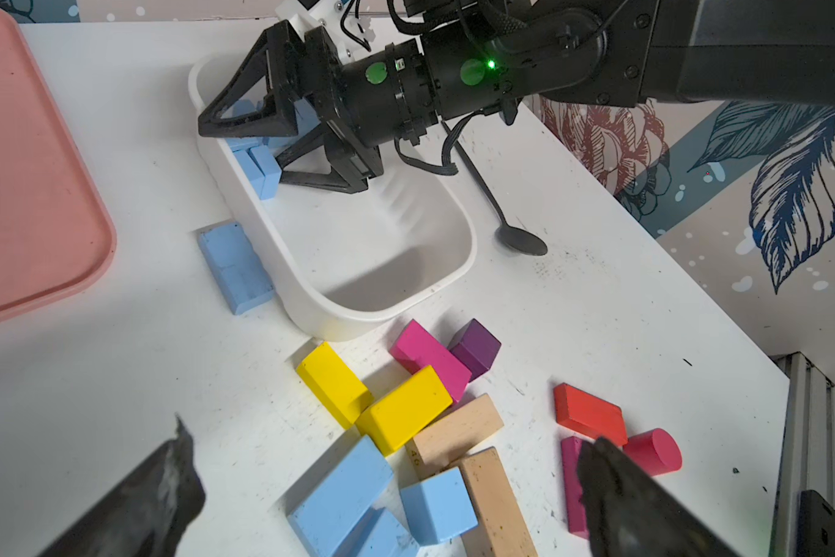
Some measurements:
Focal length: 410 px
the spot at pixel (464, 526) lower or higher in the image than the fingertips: Lower.
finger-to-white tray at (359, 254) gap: 263 mm.
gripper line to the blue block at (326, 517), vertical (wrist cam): 151 mm down.
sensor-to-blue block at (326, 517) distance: 228 mm.
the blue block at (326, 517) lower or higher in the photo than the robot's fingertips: Lower.
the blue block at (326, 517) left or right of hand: Left.
